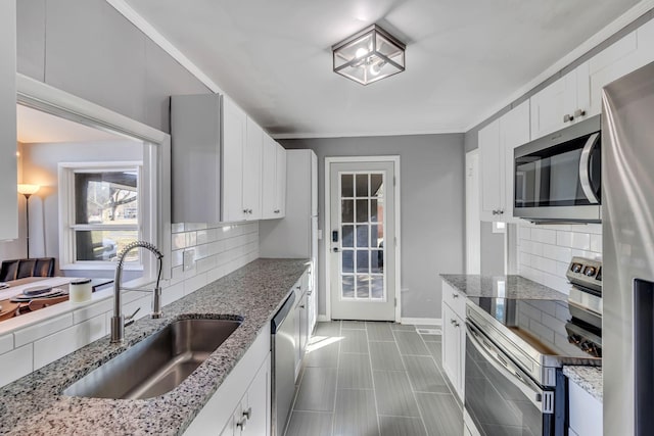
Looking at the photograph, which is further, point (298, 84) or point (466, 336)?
point (298, 84)

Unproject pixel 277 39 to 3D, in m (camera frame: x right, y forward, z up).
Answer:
(-0.28, 1.75, 1.03)

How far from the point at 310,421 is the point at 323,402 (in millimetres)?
211

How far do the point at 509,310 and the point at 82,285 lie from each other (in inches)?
78.8

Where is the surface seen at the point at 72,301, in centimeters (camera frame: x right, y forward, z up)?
(-100, 120, -33)

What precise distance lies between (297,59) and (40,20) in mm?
1280

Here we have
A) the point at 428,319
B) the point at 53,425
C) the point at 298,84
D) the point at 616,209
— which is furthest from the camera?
the point at 428,319

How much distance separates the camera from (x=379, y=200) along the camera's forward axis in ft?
12.5

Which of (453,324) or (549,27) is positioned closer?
(549,27)

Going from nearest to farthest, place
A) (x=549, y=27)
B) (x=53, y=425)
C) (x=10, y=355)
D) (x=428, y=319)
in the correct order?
1. (x=53, y=425)
2. (x=10, y=355)
3. (x=549, y=27)
4. (x=428, y=319)

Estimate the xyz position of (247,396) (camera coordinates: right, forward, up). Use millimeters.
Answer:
(-333, 1283, -751)

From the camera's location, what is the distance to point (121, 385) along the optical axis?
119 cm

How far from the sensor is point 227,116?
5.91ft

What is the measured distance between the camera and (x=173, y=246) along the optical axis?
70.6 inches

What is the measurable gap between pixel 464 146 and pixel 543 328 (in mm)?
2745

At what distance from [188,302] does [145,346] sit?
0.42 metres

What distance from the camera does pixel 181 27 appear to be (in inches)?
63.8

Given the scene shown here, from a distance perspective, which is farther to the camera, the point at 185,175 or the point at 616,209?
the point at 185,175

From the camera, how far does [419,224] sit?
375 cm

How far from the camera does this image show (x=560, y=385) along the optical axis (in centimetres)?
111

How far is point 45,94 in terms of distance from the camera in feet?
3.40

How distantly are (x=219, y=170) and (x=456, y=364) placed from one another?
206cm

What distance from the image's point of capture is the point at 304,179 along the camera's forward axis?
3.38 m
